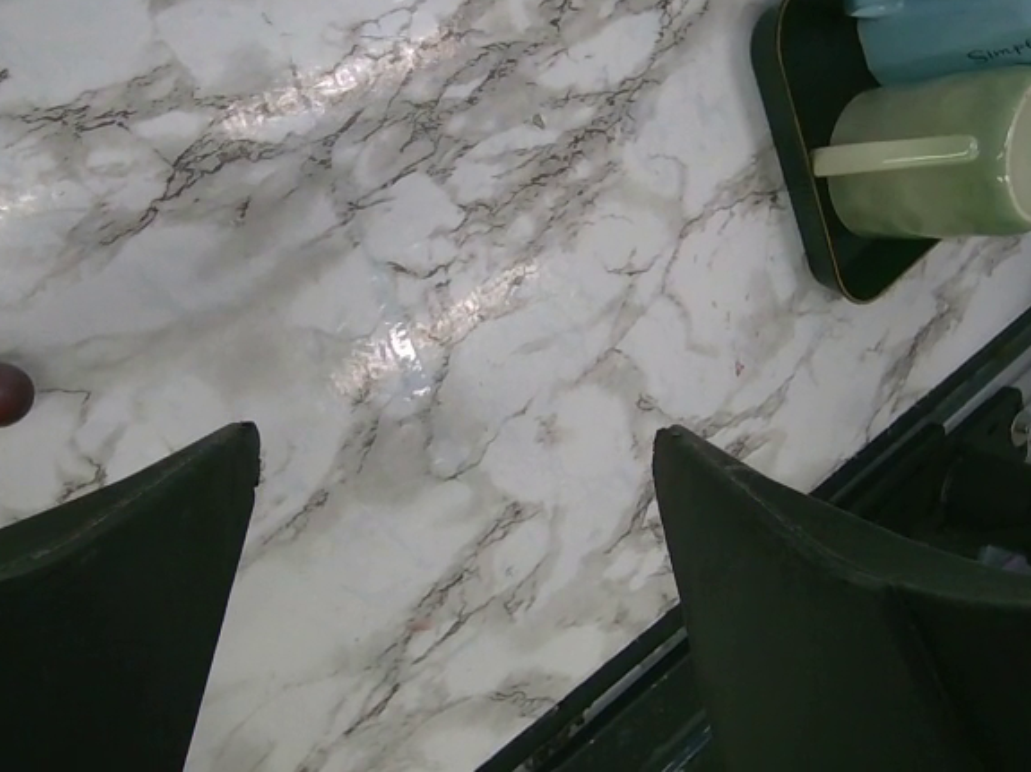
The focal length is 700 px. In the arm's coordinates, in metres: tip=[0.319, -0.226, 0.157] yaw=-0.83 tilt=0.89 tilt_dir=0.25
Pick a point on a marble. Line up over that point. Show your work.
Marble: pixel (452, 504)
Where the gripper would land: (287, 362)
Error right in the image ~ 0.071 m
Error up in the image ~ -0.069 m
Image right, in the arm's axes = (cos(yaw), sin(yaw)) = (cos(-0.83), sin(-0.83)) = (0.675, -0.738)
Image up, in the arm's axes = (-sin(yaw), cos(yaw)) = (0.738, 0.675)
Move = error right * image right + error up * image up = 0.071 * (0.675, -0.738) + (-0.069) * (0.738, 0.675) = (-0.003, -0.099) m
Goal = tip + move = (0.319, -0.226) + (-0.003, -0.099) = (0.316, -0.325) m
Length of the move = sqrt((-0.003)**2 + (-0.099)**2) = 0.099 m
Lined up before the move (within 0.02 m)? 0.099 >= 0.02, so no
